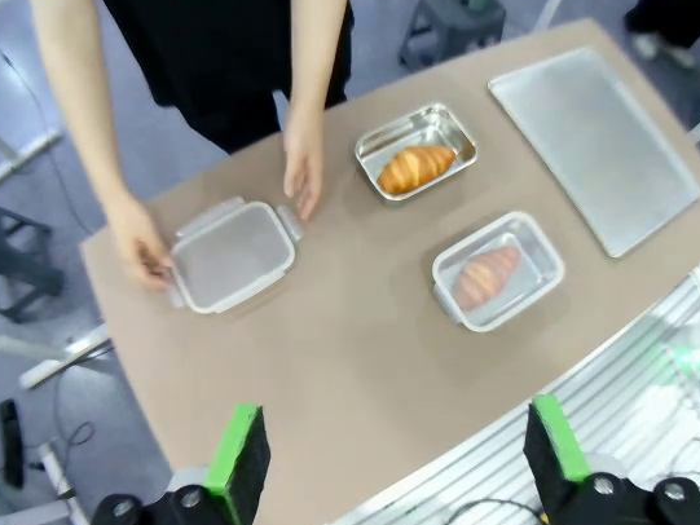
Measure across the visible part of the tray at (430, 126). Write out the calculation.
True span ≈ 18.2 cm
Edges: (367, 176), (463, 128)
Apparent span = √((463 - 367)² + (176 - 128)²) = 107 px
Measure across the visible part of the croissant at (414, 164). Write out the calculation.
True span ≈ 6.3 cm
Edges: (406, 148), (424, 183)
Apparent span = √((424 - 406)² + (183 - 148)²) = 39 px
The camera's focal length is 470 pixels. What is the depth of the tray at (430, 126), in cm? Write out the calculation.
Depth = focal length × true span / apparent span = 470 × 18.2 / 107 = 79.9 cm
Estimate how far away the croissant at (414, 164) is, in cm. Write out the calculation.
Depth = focal length × true span / apparent span = 470 × 6.3 / 39 = 75.9 cm
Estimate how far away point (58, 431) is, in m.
1.40
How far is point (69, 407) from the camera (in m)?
1.43
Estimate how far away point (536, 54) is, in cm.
88.2
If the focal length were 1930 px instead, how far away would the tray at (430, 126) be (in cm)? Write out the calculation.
Depth = focal length × true span / apparent span = 1930 × 18.2 / 107 = 328.3 cm
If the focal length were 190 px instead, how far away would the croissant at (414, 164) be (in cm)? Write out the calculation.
Depth = focal length × true span / apparent span = 190 × 6.3 / 39 = 30.7 cm
